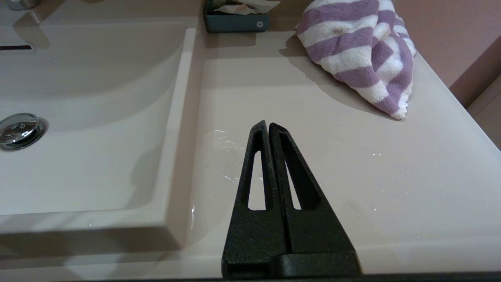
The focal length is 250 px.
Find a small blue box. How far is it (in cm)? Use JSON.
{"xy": [228, 22], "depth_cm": 43.1}
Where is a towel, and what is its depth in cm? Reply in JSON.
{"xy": [350, 30], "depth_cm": 33.0}
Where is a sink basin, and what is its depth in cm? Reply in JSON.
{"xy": [129, 58], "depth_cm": 39.2}
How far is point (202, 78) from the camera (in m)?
0.392
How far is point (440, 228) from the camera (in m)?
0.241
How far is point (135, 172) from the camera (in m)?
0.312
